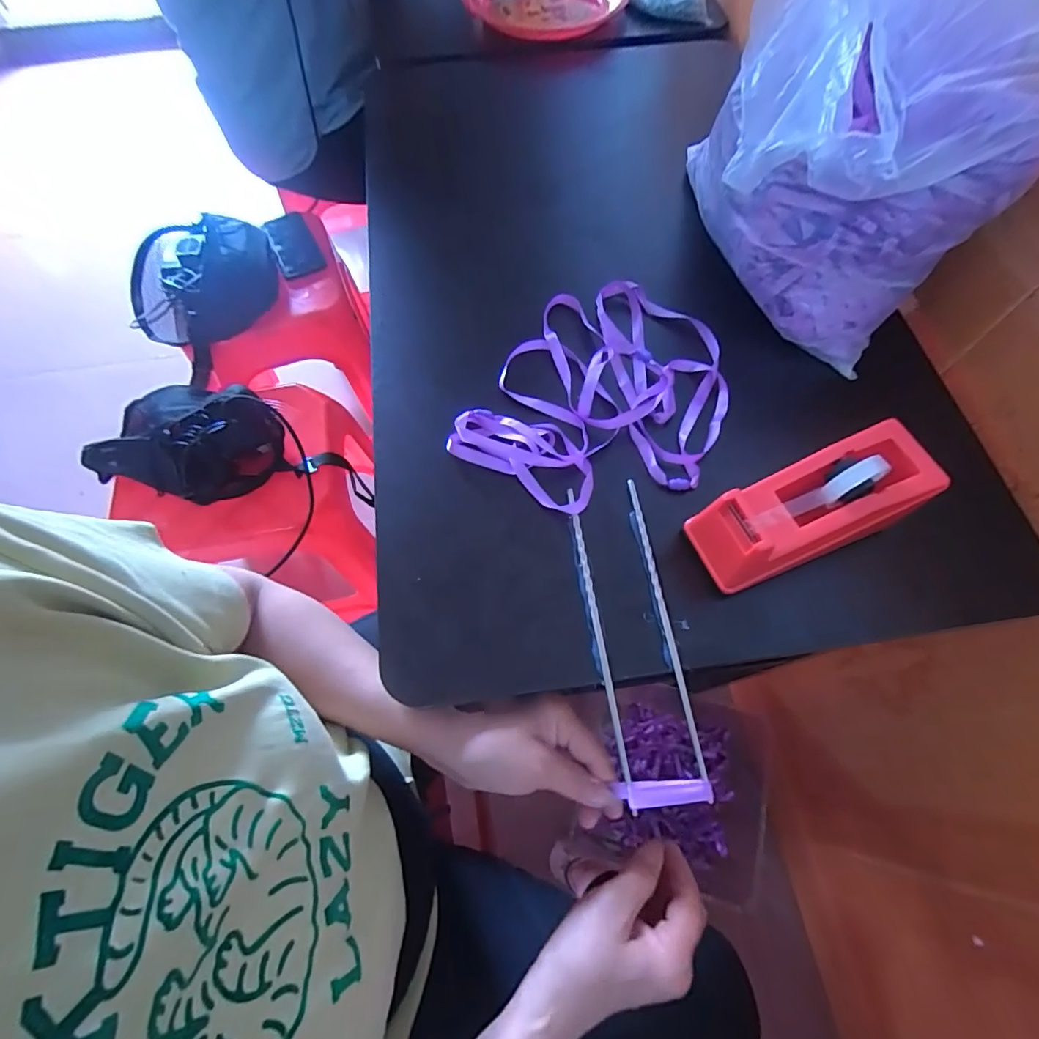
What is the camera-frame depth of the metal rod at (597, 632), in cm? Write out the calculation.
Opposite edges: (571, 514), (626, 782)
True span parallel to the image plane ~ 19.3 cm
Apparent span = sqrt((626 - 571)**2 + (782 - 514)**2) = 274 px
Focal length ~ 510 px
Distance from the camera = focal length * true span / apparent span = 510 * 19.3 / 274 = 35.9 cm
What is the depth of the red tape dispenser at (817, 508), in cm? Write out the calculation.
Opposite edges: (700, 558), (929, 454)
True span parallel to the image plane ~ 17.6 cm
Apparent span = sqrt((929 - 700)**2 + (558 - 454)**2) = 252 px
Distance from the camera = focal length * true span / apparent span = 510 * 17.6 / 252 = 35.6 cm
